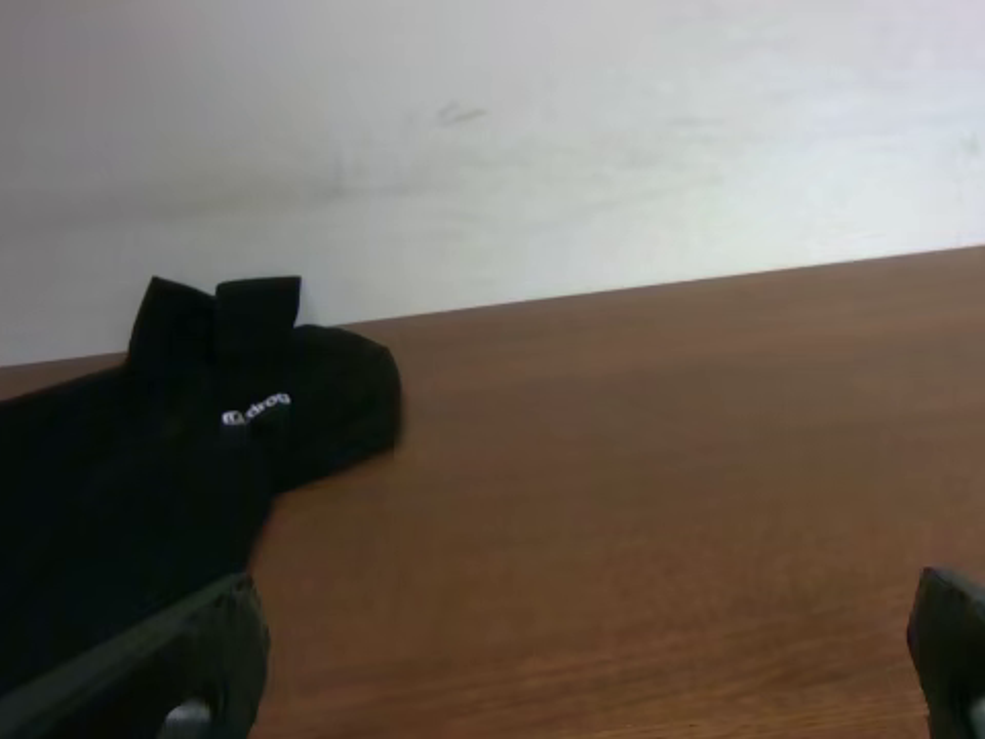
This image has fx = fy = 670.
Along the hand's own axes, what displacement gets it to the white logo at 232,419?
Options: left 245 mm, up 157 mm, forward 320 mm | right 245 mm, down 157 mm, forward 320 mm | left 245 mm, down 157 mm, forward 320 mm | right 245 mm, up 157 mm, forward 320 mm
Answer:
left 245 mm, down 157 mm, forward 320 mm
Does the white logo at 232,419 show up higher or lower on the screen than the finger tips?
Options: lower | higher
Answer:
higher
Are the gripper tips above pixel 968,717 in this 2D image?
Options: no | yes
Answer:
yes
